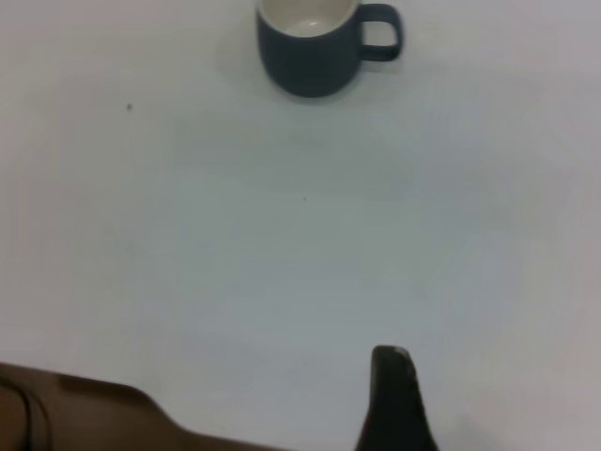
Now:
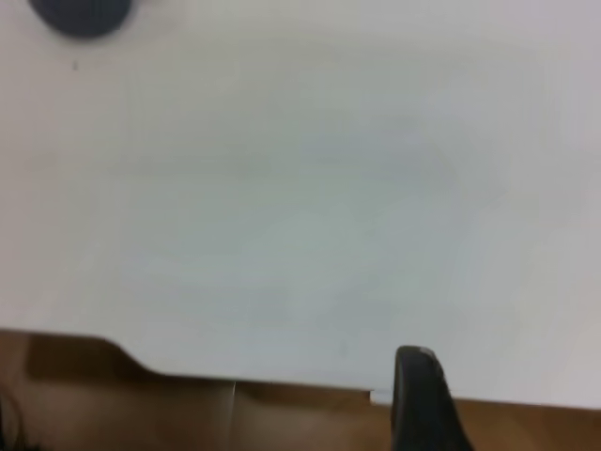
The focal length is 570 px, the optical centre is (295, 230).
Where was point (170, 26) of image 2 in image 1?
[226, 68]
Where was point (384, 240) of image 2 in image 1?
[437, 307]
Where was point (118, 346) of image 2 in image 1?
[149, 398]
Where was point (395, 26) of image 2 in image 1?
[461, 79]
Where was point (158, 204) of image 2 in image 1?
[200, 251]
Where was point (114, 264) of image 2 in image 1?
[151, 312]
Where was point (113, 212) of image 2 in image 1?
[154, 257]
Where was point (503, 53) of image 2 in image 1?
[577, 113]
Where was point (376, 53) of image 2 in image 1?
[438, 105]
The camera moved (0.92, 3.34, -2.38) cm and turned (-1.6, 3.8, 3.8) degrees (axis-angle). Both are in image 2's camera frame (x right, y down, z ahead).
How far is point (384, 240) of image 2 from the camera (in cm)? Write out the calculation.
Match in image 1: (437, 307)
Lens distortion: small
With the camera's turn undone = (437, 307) rotated by (1.6, -3.8, -3.8) degrees = (401, 282)
Shift in y = 282 - 240 = 42 px
Pixels from centre = 282 - 230 = 52 px
Depth = (focal length * move down - pixels from centre * move ahead) / shift = (570 * 3.34 - 52 * (-2.38)) / 42 = (1903.8 - (-123.76)) / 42 = 2027.56 / 42 = 48.3 cm
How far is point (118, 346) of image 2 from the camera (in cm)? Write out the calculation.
Match in image 1: (149, 398)
Lens distortion: small
With the camera's turn undone = (149, 398) rotated by (1.6, -3.8, -3.8) degrees = (121, 394)
Shift in y = 394 - 346 = 48 px
Pixels from centre = 394 - 230 = 164 px
Depth = (focal length * move down - pixels from centre * move ahead) / shift = (570 * 3.34 - 164 * (-2.38)) / 48 = (1903.8 - (-390.32)) / 48 = 2294.12 / 48 = 47.8 cm
